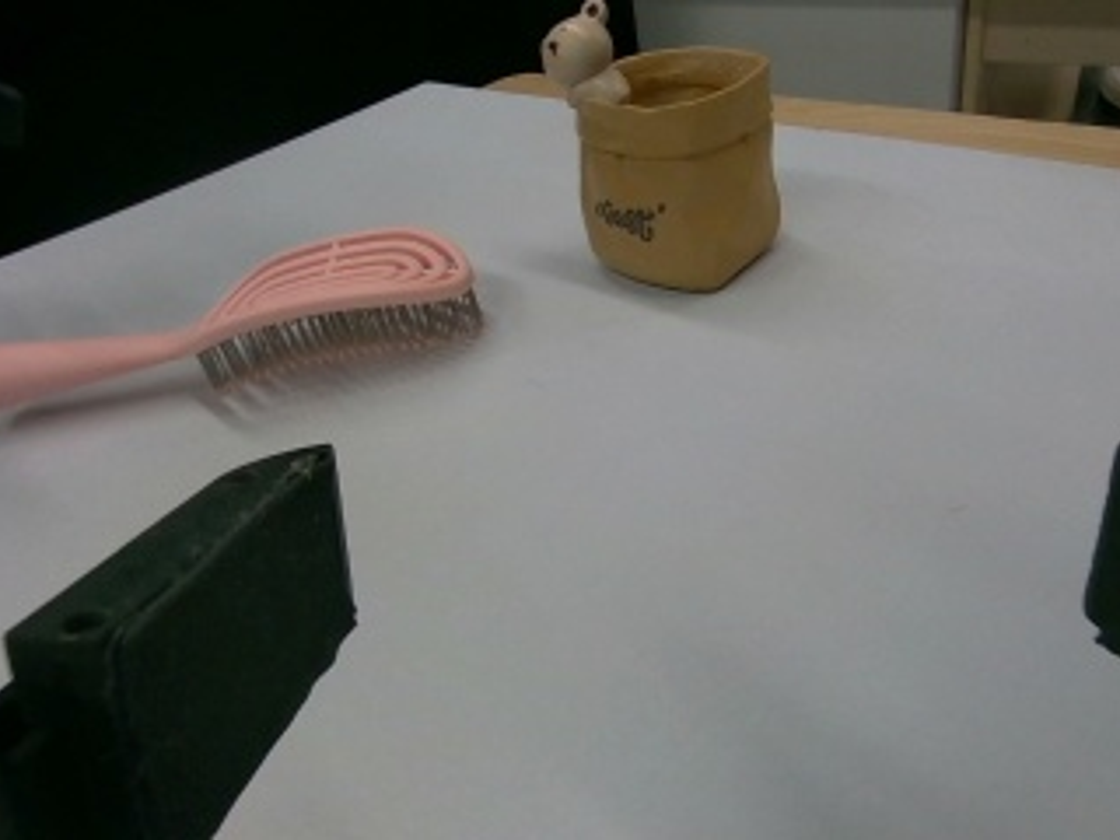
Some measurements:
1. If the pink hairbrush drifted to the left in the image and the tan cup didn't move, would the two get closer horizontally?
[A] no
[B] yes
A
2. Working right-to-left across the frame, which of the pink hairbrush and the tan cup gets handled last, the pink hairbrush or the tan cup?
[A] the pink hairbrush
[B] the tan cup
A
